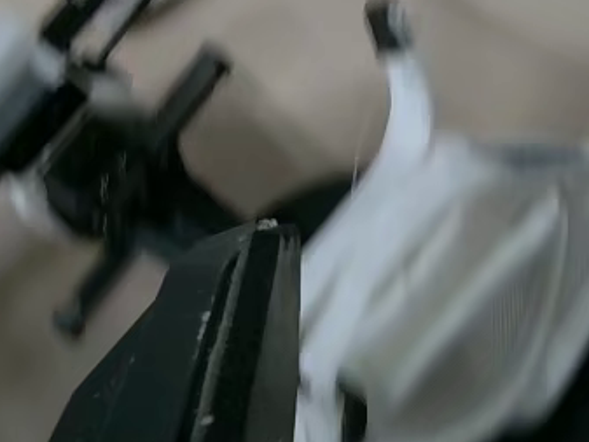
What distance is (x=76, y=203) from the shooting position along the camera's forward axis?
264mm

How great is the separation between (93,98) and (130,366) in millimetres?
210

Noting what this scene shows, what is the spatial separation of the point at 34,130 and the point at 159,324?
0.649 feet

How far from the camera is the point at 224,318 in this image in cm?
7.1

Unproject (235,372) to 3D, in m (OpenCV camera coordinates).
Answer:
(-0.005, 0.014, 0.066)

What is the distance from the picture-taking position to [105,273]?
0.290m

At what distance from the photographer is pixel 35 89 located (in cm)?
24.1

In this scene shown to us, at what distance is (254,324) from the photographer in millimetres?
72

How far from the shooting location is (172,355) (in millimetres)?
68

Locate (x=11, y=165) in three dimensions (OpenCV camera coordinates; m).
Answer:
(-0.098, -0.020, 0.253)

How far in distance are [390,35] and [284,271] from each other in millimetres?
163

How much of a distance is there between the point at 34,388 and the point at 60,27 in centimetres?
15.4

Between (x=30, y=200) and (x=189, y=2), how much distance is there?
0.180m

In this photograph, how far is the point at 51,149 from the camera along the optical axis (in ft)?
0.849

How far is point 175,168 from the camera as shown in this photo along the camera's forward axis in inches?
10.70

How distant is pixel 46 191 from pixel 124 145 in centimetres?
3.3

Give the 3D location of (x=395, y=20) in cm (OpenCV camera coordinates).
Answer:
(3.5, -6.9, 23.0)

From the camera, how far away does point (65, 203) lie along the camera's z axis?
26.5 centimetres
